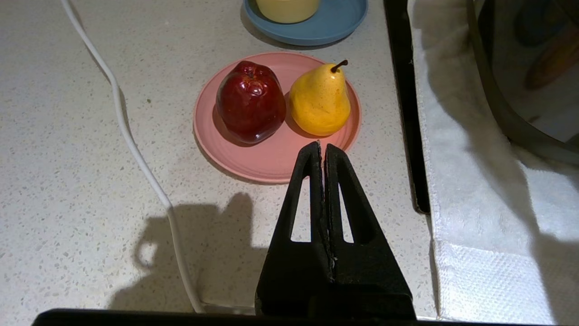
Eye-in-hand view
how wide would u say the red apple near (250, 95) is

The estimated width of the red apple near (250, 95) is 7.5 cm.

narrower than 14 cm, the yellow pear near (318, 93)? (Y/N)

Y

